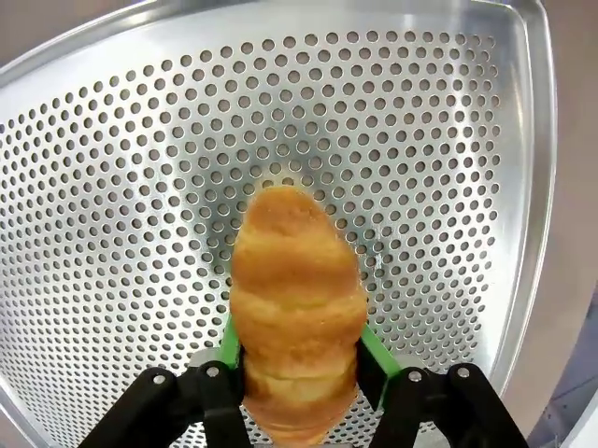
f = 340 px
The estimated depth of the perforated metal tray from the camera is 126 millimetres.
